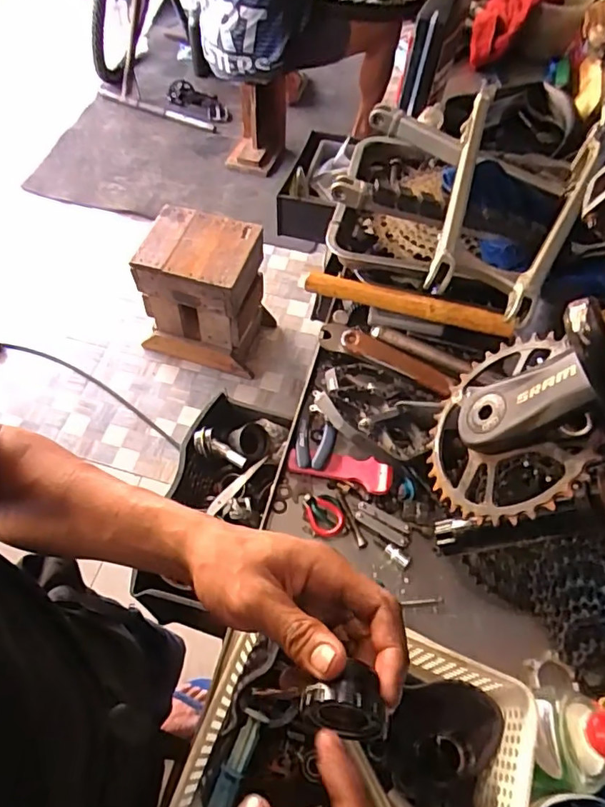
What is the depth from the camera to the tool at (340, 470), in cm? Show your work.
Edge pixels: (289, 453), (392, 481)
True span parallel to the image plane ≈ 12.5 cm
Apparent span = √((392 − 289)² + (481 − 453)²) = 107 px
Focal length ≈ 540 px
Depth = focal length × true span / apparent span = 540 × 12.5 / 107 = 63.1 cm
